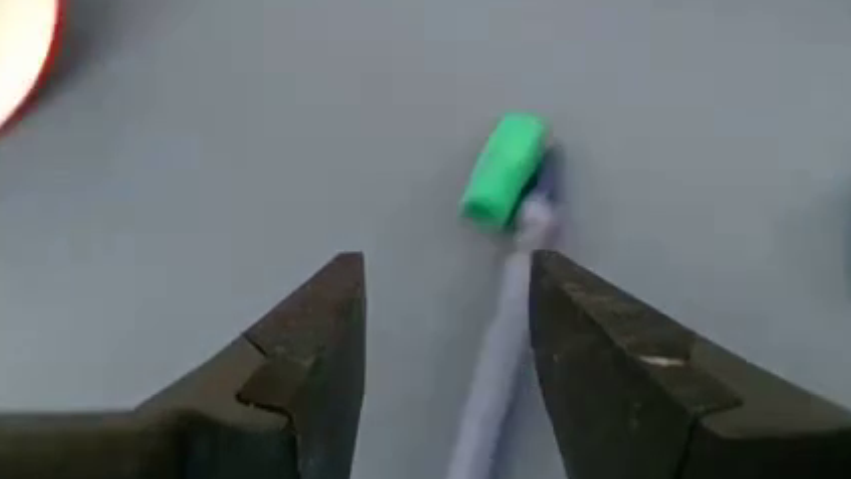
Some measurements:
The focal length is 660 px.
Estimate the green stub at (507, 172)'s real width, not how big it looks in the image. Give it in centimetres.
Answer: 1.1
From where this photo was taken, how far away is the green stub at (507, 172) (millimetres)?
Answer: 127
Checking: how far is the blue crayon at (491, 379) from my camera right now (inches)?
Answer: 5.0
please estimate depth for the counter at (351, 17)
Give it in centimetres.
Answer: 15.2
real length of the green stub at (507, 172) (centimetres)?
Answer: 2.4
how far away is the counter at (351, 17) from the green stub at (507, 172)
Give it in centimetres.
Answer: 5.4
